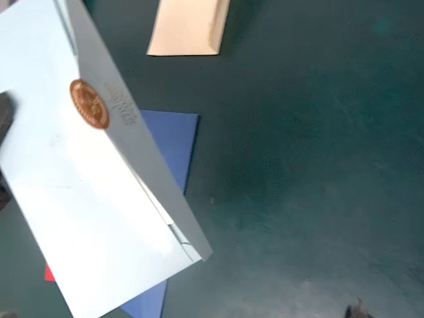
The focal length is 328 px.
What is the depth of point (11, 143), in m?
0.228
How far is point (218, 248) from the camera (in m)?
0.312
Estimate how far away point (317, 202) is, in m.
0.266
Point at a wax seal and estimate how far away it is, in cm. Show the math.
Pixel: (90, 110)
Edge pixels: (74, 81), (106, 129)
Size in pixels = √((106 - 74)² + (129 - 81)²) = 58 px
True size ≈ 3.3 cm
Distance from the camera = focal length × true size / size in pixels = 328 × 3.3 / 58 = 18.7 cm
